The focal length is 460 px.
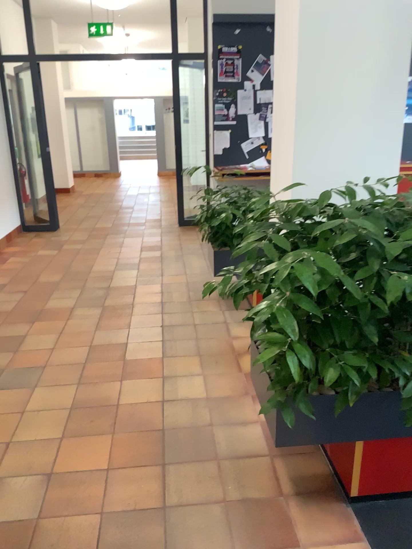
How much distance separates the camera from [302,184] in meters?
2.31

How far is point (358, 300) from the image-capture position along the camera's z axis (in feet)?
4.91

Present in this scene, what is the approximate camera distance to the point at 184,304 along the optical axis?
153 inches

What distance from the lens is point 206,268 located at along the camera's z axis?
435cm

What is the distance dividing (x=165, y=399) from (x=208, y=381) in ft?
0.98

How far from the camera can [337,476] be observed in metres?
1.91

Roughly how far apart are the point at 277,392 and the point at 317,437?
0.27 metres

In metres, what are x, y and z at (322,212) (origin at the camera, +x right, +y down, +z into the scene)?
(0.44, -0.21, 1.73)

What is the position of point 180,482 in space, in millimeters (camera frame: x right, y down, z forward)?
(-107, 925, 1980)

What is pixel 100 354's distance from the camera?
3.10 m

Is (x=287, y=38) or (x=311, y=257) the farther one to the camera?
(x=287, y=38)

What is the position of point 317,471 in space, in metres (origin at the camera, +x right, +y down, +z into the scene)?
(0.49, 0.89, 2.02)

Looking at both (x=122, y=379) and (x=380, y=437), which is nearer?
(x=380, y=437)

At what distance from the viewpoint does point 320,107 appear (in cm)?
235

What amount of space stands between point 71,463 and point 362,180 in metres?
1.77

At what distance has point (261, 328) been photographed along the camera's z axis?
4.93 feet

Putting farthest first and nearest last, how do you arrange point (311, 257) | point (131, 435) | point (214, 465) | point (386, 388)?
point (131, 435)
point (214, 465)
point (386, 388)
point (311, 257)

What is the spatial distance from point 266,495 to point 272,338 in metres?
0.85

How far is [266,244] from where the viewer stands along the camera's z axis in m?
1.67

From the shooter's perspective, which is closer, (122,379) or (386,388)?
(386,388)

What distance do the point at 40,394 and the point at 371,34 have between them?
103 inches

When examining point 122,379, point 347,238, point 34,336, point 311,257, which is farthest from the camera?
point 34,336

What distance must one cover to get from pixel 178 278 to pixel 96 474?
2.57m
